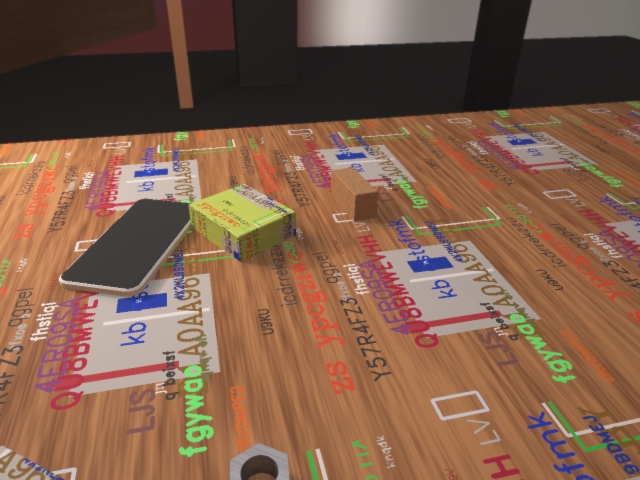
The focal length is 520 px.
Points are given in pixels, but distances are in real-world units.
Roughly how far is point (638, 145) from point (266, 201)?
1.866ft

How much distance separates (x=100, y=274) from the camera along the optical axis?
1.476 ft

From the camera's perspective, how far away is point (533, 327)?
16.29 inches

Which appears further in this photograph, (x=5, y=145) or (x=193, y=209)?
(x=5, y=145)

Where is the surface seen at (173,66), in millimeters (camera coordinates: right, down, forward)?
(-1151, -1363, 4070)

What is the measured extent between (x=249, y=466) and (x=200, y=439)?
0.04m

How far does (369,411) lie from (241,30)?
3466mm

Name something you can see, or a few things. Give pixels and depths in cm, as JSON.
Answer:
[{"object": "box", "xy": [242, 221], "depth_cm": 49.0}]

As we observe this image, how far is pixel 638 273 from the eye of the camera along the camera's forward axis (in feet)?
1.57

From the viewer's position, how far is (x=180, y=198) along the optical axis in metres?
0.59

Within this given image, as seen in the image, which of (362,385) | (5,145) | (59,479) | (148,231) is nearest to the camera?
(59,479)

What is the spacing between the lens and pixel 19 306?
42.5 cm

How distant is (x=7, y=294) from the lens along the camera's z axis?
438 mm

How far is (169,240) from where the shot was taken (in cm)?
49.8

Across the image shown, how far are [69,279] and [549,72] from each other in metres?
4.41

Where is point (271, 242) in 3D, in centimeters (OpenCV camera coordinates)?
(-4.7, 0.2, 50.2)

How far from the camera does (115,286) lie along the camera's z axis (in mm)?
436

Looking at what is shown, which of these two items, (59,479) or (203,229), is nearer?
(59,479)
